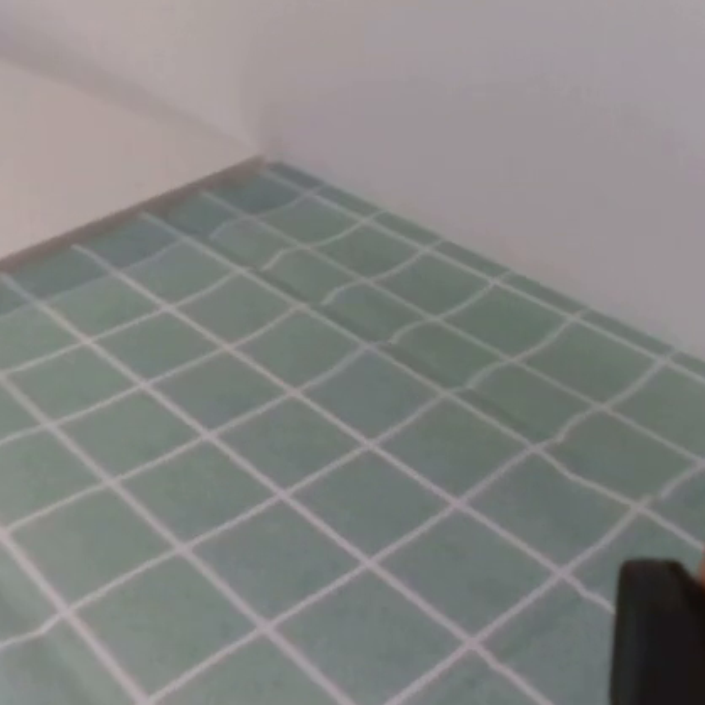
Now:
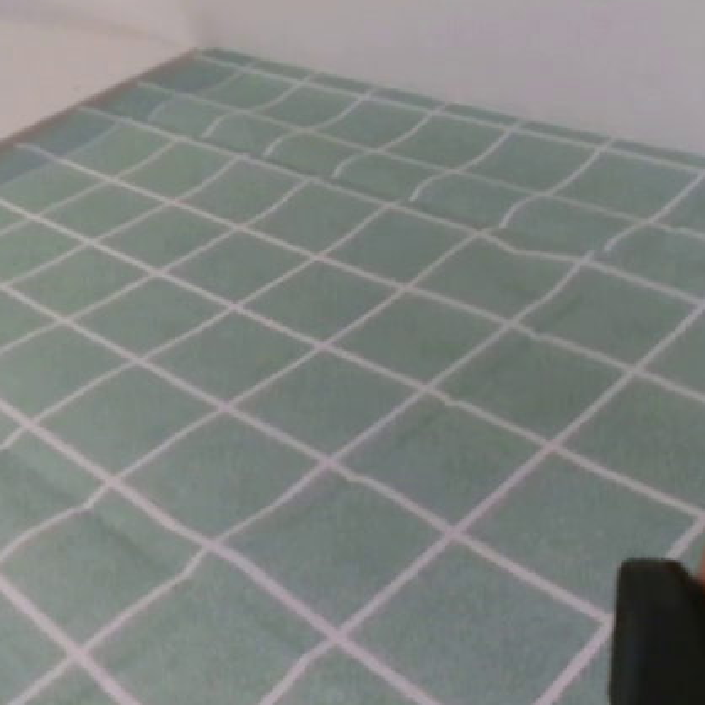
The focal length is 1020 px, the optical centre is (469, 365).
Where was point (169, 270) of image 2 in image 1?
[220, 435]
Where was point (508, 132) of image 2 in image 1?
[569, 321]
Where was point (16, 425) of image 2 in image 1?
[53, 611]
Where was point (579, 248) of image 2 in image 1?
[635, 490]
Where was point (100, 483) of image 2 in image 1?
[133, 703]
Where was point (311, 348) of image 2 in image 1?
[356, 563]
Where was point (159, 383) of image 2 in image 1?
[201, 583]
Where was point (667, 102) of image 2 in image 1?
out of view
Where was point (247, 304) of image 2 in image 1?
[295, 493]
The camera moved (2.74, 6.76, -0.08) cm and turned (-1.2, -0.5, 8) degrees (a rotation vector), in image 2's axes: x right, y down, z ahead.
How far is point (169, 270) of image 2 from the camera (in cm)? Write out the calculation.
Same point in image 1: (220, 435)
Lens distortion: small
Without the rotation = (220, 435) rotated by (1.2, 0.5, -8) degrees = (240, 447)
Disparity in y = 447 - 270 = 177 px
Pixels from centre = 447 - 365 = 82 px
Depth = (focal length * move down - pixels from centre * move ahead) / disparity = (1020 * 6.76 - 82 * (-0.08)) / 177 = (6895.2 - (-6.56)) / 177 = 6901.76 / 177 = 39.0 cm
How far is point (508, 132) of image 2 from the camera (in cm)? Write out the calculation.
Same point in image 1: (569, 321)
Lens distortion: small
Without the rotation = (569, 321) rotated by (1.2, 0.5, -8) degrees = (569, 285)
Disparity in y = 285 - 132 = 153 px
Pixels from centre = 285 - 365 = -80 px
Depth = (focal length * move down - pixels from centre * move ahead) / disparity = (1020 * 6.76 - (-80) * (-0.08)) / 153 = (6895.2 - 6.4) / 153 = 6888.8 / 153 = 45.0 cm
